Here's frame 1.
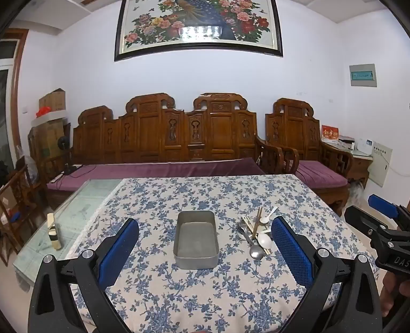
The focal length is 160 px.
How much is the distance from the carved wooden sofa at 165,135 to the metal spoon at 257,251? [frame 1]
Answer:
That's roughly 135 centimeters.
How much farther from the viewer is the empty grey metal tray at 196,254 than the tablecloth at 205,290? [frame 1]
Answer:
11 centimeters behind.
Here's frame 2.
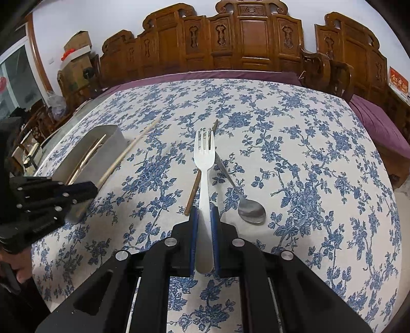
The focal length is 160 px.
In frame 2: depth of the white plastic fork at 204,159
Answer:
The camera is 18 centimeters from the white plastic fork at 204,159.
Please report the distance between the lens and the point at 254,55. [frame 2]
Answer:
Its depth is about 84 centimeters.
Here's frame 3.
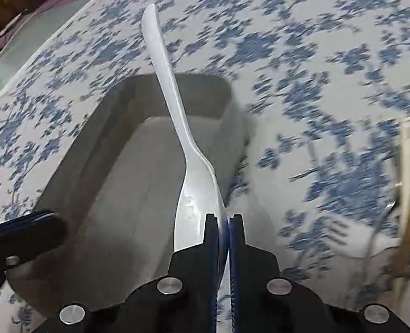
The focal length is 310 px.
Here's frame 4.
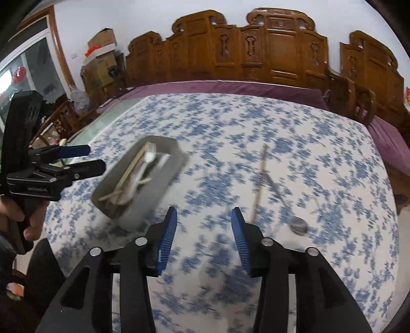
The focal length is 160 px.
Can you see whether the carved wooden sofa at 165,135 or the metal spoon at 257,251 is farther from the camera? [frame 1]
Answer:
The carved wooden sofa is the farther one.
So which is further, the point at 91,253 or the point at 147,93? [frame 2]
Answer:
Looks like the point at 147,93.
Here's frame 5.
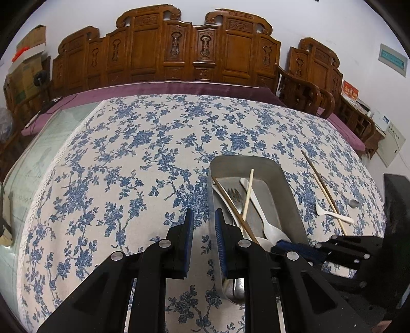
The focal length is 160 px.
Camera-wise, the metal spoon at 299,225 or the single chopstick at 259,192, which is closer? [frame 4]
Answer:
The metal spoon is in front.
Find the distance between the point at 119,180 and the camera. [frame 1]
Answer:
Looks like 90 centimeters.
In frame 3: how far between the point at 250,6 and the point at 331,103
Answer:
It's about 23 centimeters.
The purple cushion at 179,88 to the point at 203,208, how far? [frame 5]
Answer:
~87 centimeters
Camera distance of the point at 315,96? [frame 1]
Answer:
Maybe 145 centimeters.
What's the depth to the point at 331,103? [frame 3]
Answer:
Looks like 25 centimeters.
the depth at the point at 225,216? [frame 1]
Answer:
The camera is 60 centimeters from the point at 225,216.
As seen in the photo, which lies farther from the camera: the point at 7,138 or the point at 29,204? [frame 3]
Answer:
The point at 7,138, by depth.
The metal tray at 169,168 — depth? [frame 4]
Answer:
Roughly 30 centimeters from the viewpoint.
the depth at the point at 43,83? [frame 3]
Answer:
45 centimeters from the camera.
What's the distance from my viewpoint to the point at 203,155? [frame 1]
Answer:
Somewhere near 156 centimeters.
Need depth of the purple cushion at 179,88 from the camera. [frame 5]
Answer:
The purple cushion at 179,88 sits about 87 centimeters away.
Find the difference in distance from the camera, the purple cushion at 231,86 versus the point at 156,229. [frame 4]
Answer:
Around 87 centimeters, I think.
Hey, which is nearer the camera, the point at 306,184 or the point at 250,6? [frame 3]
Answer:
The point at 306,184 sits closer.
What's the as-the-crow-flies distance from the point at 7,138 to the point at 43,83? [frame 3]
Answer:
Roughly 11 centimeters in a straight line.
